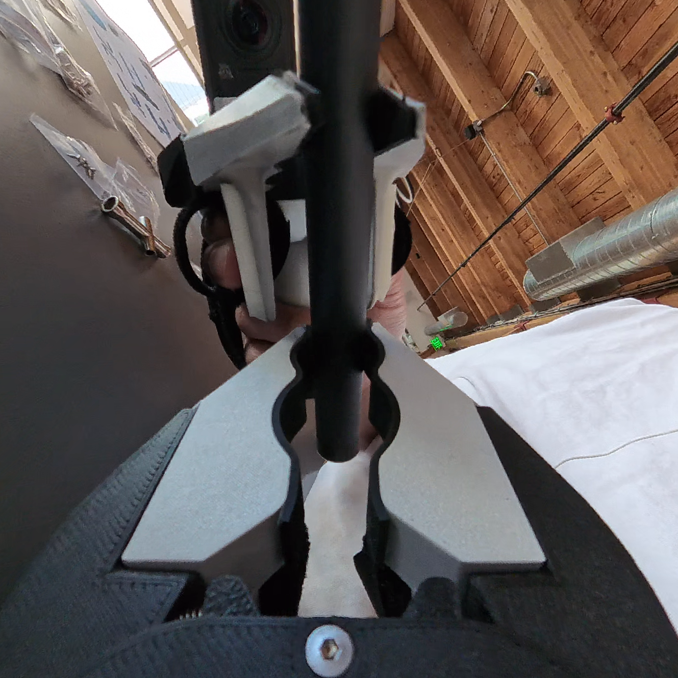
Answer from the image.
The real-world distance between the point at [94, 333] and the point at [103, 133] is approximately 0.22 m.
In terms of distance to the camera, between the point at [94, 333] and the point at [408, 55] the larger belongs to the point at [408, 55].
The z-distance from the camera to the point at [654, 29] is 2.45 m.
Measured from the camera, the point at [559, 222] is 3.94 m away.
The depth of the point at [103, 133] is 0.30 m.
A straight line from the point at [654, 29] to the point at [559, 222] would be 1.66 m long.
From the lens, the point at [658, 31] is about 2.43 m away.
